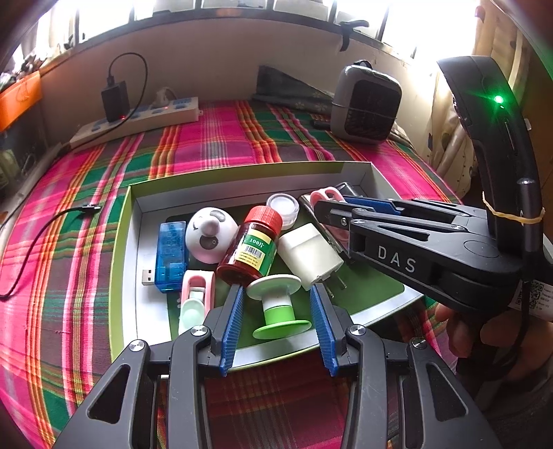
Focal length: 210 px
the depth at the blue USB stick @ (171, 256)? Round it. The blue USB stick @ (171, 256) sits about 5 in away.
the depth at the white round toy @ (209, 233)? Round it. The white round toy @ (209, 233) sits about 6 in away.
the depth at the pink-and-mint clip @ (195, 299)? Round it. The pink-and-mint clip @ (195, 299) sits about 4 in away.
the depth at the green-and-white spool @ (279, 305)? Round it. The green-and-white spool @ (279, 305) sits about 5 in away.
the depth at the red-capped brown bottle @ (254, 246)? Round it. The red-capped brown bottle @ (254, 246) sits about 5 in away.
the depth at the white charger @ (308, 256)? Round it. The white charger @ (308, 256) sits about 6 in away.
